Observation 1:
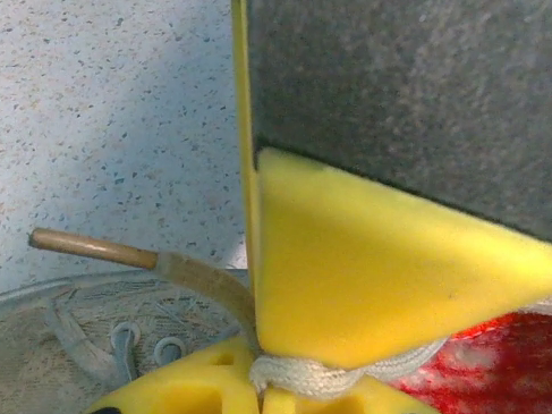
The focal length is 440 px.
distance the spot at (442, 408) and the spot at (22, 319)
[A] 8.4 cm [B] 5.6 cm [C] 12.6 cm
[C]
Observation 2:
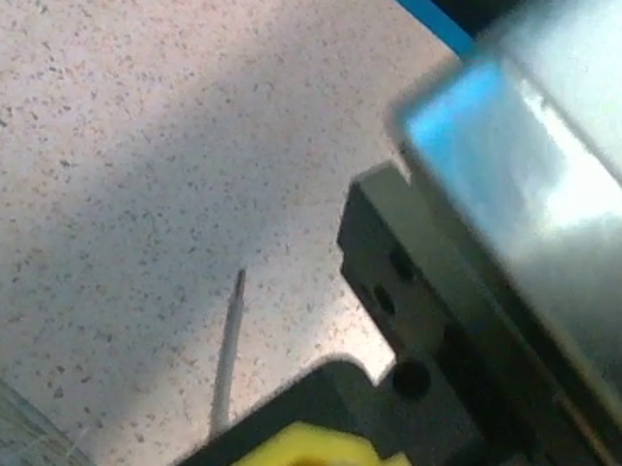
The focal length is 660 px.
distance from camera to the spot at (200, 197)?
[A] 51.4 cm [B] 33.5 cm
[B]
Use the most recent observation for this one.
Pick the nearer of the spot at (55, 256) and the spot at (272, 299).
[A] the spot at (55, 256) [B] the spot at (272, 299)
[A]
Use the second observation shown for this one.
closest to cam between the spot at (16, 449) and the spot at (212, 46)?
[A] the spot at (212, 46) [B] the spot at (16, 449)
[B]
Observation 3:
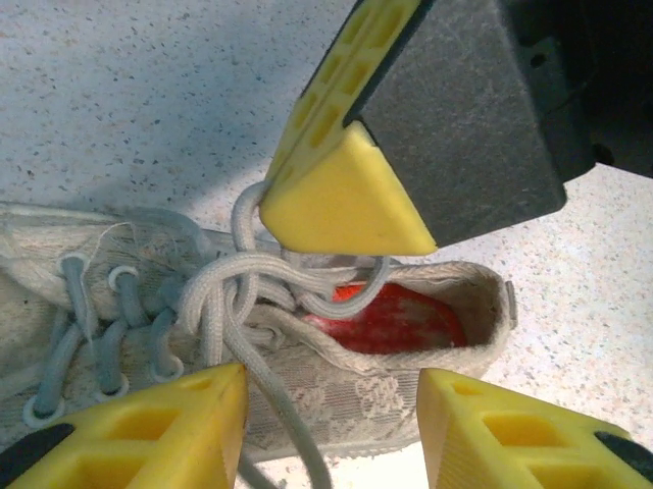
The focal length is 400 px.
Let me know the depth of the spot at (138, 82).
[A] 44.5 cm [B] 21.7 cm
[B]
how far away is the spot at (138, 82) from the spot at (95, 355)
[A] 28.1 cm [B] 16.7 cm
[B]
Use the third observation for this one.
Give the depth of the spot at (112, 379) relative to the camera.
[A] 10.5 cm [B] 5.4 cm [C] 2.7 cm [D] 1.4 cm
[A]
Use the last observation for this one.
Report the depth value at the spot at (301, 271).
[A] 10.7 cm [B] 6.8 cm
[A]
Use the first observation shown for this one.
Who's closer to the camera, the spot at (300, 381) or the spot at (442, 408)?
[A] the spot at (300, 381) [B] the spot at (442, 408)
[A]
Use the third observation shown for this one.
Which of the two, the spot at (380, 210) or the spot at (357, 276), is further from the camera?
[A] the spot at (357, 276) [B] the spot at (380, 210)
[A]
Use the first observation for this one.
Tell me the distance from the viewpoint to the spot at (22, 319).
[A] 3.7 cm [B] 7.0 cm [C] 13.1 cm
[C]
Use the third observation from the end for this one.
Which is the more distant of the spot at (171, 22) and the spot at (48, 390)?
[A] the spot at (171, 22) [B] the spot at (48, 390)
[A]
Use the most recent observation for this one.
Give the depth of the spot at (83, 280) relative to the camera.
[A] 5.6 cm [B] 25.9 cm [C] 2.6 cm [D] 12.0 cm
[D]
